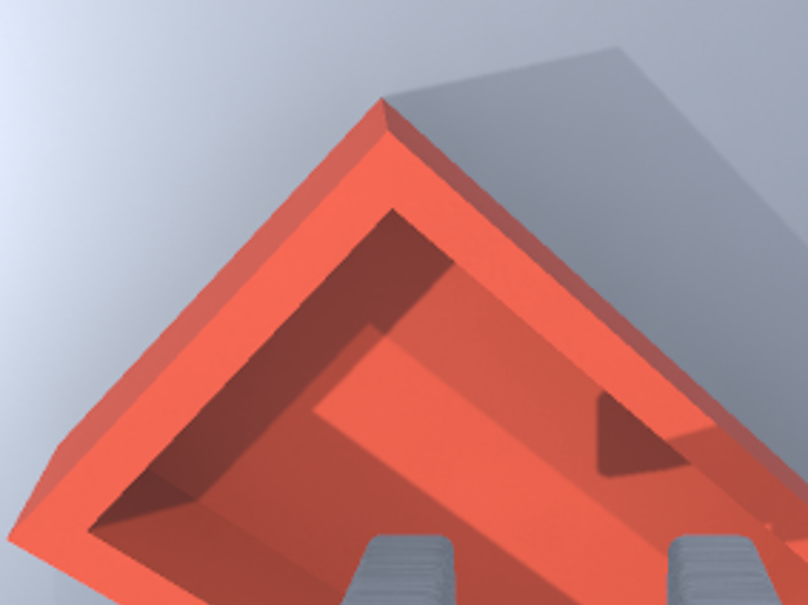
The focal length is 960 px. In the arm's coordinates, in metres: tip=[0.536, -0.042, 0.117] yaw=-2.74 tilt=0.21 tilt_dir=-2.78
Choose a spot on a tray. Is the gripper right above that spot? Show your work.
Tray: at (452, 455)
Where the gripper would land: (521, 465)
Gap right in the picture ~ -0.010 m
Gap up in the picture ~ 0.003 m
Picture right, in the arm's axes = (cos(yaw), sin(yaw)) = (cos(-2.74), sin(-2.74)) = (-0.920, -0.391)
Picture up, in the arm's axes = (-sin(yaw), cos(yaw)) = (0.391, -0.920)
Move = gap right * picture right + gap up * picture up = -0.010 * (-0.920, -0.391) + 0.003 * (0.391, -0.920) = (0.010, 0.001) m
Target = tip + move = (0.536, -0.042) + (0.010, 0.001) = (0.546, -0.041) m
Length of the move = sqrt(0.010**2 + 0.001**2) = 0.010 m
Lined up (within 0.02 m)? 0.010 < 0.02, so yes
